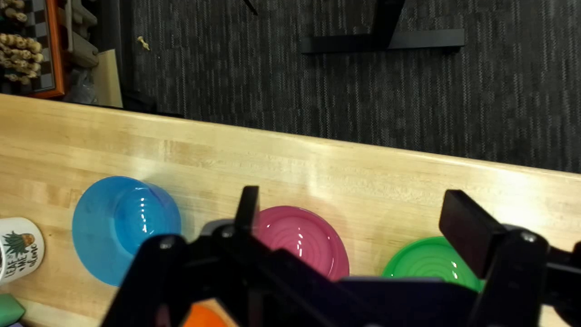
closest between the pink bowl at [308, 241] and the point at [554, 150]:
pink bowl at [308, 241]
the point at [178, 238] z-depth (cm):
11
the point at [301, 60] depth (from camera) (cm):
133
